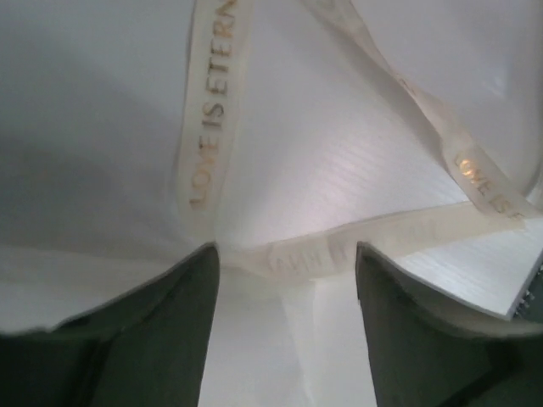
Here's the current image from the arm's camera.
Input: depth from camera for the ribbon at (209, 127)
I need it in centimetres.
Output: I'd say 17.5 cm.
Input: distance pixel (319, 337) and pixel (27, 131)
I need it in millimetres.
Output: It's about 182 mm.
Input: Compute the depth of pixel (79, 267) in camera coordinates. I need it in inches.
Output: Approximately 6.8 in.
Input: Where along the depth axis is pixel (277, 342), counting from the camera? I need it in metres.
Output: Approximately 0.211 m.
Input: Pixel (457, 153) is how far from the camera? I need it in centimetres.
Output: It's about 21.6 cm away.
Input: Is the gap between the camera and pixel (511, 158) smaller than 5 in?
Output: Nope.
